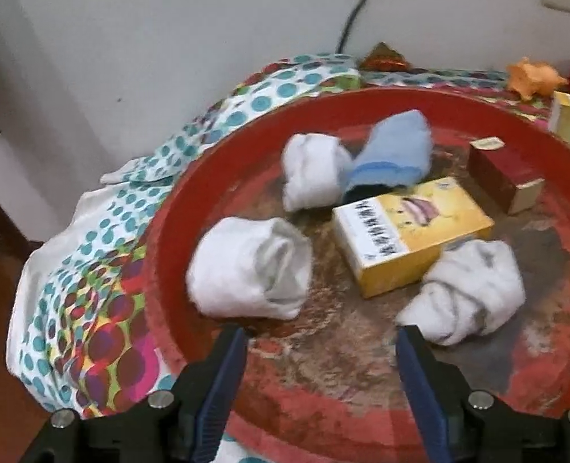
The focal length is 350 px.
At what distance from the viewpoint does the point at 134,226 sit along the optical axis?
1.656ft

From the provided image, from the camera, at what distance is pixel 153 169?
0.622 metres

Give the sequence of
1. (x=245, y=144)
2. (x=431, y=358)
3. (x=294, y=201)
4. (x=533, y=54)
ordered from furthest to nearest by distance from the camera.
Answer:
(x=533, y=54) → (x=245, y=144) → (x=294, y=201) → (x=431, y=358)

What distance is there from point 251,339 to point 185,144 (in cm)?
49.8

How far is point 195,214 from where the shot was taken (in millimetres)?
270

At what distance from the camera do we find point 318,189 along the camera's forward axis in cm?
23.2

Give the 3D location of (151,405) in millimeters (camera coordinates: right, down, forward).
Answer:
(-34, 42, 74)

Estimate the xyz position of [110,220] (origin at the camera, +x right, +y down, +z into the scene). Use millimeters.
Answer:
(-319, -20, 584)

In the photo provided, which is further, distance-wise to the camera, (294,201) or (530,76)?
(530,76)

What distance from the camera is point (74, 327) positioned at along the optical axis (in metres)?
0.358

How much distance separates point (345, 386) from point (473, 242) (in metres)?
0.107

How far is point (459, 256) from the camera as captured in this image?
0.565 feet

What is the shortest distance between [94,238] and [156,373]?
44.6 centimetres

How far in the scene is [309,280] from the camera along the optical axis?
0.708 feet

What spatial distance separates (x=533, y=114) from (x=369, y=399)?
0.364m

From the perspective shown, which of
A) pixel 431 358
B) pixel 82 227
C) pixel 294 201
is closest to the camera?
pixel 431 358

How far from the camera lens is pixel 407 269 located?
0.190m

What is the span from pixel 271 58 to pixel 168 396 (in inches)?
20.71

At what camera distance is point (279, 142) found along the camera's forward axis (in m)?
0.326

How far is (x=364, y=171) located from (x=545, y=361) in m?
0.165

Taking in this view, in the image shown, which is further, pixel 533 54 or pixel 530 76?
pixel 533 54

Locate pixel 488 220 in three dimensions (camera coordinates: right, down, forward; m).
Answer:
(0.121, -0.007, 0.184)

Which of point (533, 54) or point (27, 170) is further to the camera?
point (27, 170)
